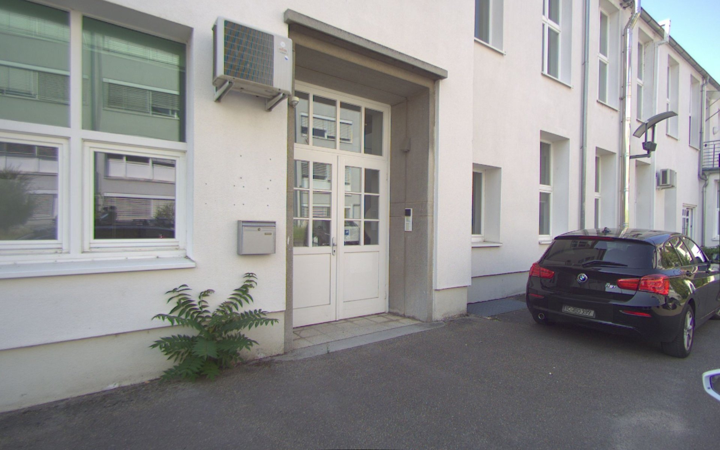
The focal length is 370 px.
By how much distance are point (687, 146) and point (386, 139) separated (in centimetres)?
1589

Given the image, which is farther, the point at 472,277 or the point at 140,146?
the point at 472,277

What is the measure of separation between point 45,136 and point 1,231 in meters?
0.80

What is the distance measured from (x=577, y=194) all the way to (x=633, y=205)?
4953 mm

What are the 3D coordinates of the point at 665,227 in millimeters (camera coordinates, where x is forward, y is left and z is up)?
(14071, -11545, 1)

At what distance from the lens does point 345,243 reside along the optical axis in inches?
216

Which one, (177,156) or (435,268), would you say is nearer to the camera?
(177,156)

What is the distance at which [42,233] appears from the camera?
3109 mm

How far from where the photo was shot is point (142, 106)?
3431 mm

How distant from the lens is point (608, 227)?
1067 cm

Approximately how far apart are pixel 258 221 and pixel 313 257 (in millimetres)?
1565

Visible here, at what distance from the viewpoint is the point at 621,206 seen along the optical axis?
34.5 ft

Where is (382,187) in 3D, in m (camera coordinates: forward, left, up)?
(5.90, -0.32, 0.62)

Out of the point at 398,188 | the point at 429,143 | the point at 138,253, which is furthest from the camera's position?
the point at 398,188

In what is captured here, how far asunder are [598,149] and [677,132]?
6877mm

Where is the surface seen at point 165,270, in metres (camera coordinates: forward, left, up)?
(3.30, 1.76, -0.37)

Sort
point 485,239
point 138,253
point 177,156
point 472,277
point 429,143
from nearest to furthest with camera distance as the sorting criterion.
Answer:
point 138,253 → point 177,156 → point 429,143 → point 472,277 → point 485,239

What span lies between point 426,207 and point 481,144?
7.62 feet

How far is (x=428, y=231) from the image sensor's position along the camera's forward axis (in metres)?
5.45

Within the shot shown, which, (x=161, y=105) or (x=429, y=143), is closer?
(x=161, y=105)

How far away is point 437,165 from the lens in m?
5.39

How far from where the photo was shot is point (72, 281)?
2907 millimetres

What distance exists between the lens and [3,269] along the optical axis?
2.86 metres
